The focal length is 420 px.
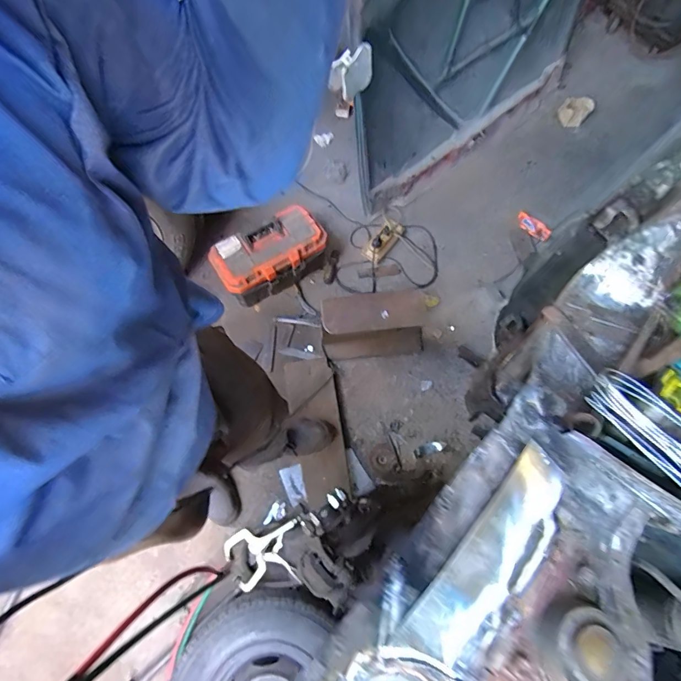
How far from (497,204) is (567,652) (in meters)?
1.746

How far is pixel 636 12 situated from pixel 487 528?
2.657 meters

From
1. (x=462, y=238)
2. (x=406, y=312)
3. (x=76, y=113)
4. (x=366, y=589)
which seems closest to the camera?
(x=76, y=113)

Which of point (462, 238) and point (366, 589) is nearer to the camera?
point (366, 589)

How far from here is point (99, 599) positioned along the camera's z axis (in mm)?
1299

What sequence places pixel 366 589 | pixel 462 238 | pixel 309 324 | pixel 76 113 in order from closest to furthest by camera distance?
1. pixel 76 113
2. pixel 366 589
3. pixel 309 324
4. pixel 462 238

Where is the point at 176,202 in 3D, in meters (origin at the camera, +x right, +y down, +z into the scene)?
(-0.129, -0.108, 0.327)

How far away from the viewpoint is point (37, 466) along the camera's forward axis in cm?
23.2

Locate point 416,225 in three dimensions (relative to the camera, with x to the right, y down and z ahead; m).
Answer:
(0.320, -0.483, 1.749)

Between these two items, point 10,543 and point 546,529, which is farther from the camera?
point 546,529

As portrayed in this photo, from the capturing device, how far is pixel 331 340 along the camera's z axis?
1536mm

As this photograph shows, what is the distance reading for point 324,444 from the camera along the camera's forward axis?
1.300m

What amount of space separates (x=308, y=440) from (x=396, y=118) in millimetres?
1149

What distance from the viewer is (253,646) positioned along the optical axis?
42.58 inches

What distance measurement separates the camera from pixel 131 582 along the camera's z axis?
131.7 centimetres

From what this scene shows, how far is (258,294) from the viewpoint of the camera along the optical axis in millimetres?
1585

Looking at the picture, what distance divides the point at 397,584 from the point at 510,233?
1.672m

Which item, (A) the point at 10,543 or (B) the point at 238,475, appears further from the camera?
(B) the point at 238,475

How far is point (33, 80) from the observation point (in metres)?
0.202

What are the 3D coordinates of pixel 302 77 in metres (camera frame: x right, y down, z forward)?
(-0.025, -0.175, 0.278)

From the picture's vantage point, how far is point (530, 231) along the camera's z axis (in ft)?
5.675

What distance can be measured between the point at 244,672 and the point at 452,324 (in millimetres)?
1248

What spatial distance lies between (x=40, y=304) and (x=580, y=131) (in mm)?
2466
